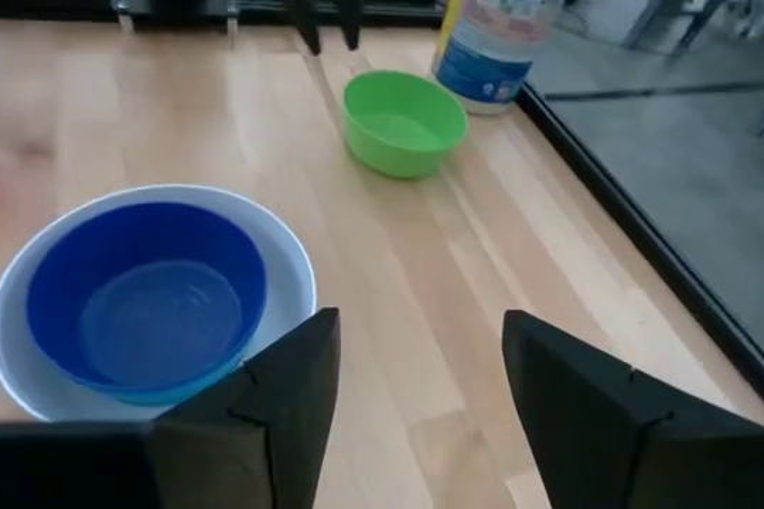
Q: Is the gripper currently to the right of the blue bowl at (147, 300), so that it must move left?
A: Yep.
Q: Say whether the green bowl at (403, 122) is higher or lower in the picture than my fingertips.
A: Higher.
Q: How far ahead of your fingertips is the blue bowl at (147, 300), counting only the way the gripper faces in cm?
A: 16.6 cm.
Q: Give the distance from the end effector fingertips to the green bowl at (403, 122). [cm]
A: 40.4 cm.
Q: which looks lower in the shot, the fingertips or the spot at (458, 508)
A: The spot at (458, 508).
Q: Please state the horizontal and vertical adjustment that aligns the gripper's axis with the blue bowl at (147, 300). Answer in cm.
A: Left: 16.2 cm, down: 7.4 cm.
